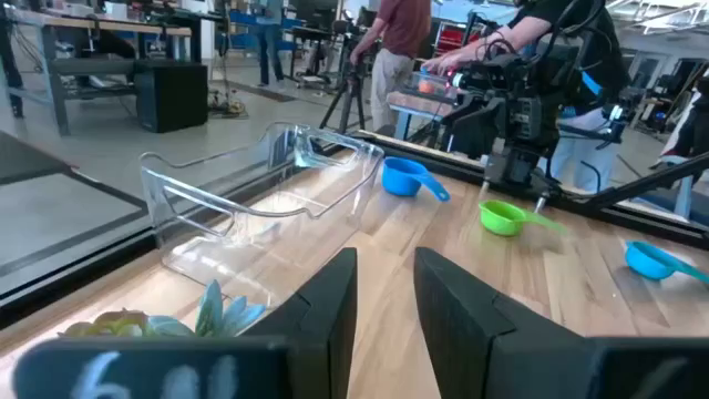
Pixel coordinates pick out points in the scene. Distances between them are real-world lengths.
| distance from the spot at pixel 108,206 to the spot at pixel 125,89 | 186 centimeters. |
| the spot at pixel 630,192 depth estimate | 64 centimeters. |
| the spot at pixel 21,257 depth estimate | 160 centimeters. |
| camera-to-spot at pixel 319,232 distance | 47 centimeters. |
| point-to-point distance the spot at pixel 310,103–the spot at pixel 319,232 | 494 centimeters. |
| the spot at pixel 108,206 depth from viewpoint | 212 centimeters. |
| camera depth of the spot at pixel 94,115 | 351 centimeters. |
| closer to viewer the spot at pixel 125,89 vs the spot at pixel 310,103 | The spot at pixel 125,89. |
